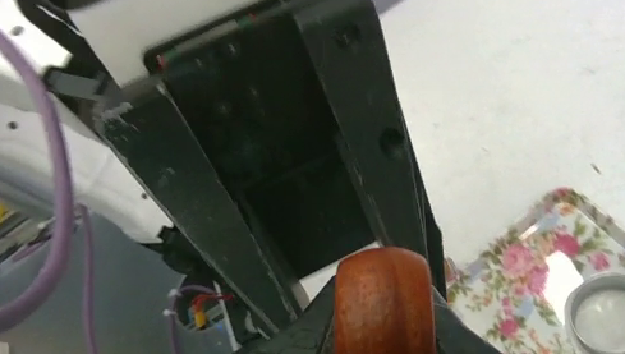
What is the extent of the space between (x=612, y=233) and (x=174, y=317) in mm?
514

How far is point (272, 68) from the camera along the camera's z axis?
0.550 feet

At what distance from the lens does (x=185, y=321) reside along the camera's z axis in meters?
0.69

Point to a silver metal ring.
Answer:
(612, 349)

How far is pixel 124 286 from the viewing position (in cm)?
78.2

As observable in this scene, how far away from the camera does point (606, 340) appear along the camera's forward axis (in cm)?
43.9

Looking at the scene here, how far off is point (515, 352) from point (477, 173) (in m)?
0.20

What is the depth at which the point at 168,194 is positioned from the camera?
16.3 cm

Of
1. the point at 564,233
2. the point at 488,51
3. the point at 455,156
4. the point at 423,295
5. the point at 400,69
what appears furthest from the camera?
the point at 400,69

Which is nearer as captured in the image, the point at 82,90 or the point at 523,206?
the point at 82,90

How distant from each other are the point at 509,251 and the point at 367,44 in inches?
16.74

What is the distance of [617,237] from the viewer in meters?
0.48

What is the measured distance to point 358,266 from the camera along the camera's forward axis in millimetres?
89

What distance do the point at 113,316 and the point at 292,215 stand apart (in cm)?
65.0

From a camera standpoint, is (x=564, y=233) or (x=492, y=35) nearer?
(x=564, y=233)

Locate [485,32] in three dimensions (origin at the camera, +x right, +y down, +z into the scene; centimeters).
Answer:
(21.9, -18.2, 69.2)

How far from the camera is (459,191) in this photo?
1.950 feet

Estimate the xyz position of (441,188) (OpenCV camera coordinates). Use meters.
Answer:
(0.145, 0.013, 0.609)
